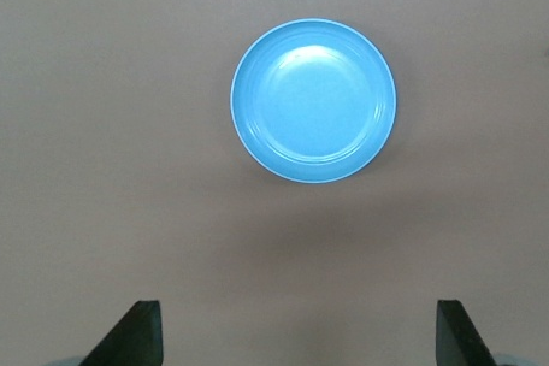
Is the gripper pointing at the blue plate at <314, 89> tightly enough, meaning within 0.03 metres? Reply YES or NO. NO.
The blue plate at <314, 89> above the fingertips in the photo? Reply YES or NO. YES.
